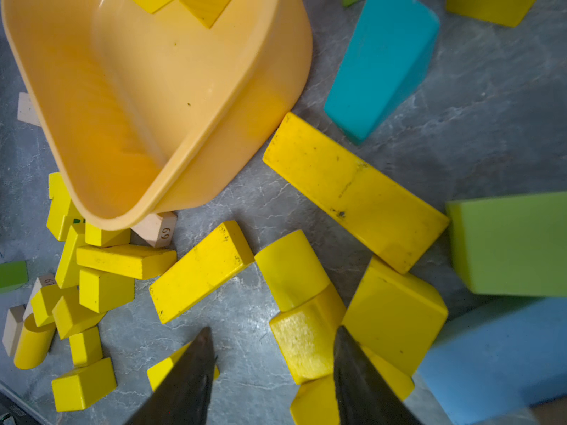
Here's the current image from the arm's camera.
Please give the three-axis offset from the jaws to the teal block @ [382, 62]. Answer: right by 44 mm, up by 93 mm, forward by 49 mm
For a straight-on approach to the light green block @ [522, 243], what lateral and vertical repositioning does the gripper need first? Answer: right by 80 mm, up by 44 mm
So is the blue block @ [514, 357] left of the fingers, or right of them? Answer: right
